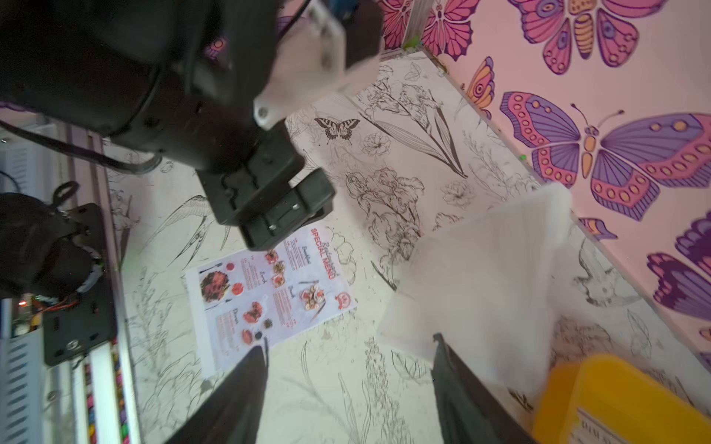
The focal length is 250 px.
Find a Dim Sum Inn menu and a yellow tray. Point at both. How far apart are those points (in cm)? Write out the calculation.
Dim Sum Inn menu: at (270, 293), depth ≈ 35.9 cm
Yellow tray: at (603, 404), depth ≈ 33.1 cm
Difference in the image plane ≈ 46.9 cm
Depth difference = 35.9 − 33.1 = 2.8 cm
Straight-line distance = √(difference in the image plane² + depth difference²) = √(46.9² + 2.8²) = 47.0 cm
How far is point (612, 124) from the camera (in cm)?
39.7
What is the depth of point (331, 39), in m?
0.140
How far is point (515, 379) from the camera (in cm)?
15.5
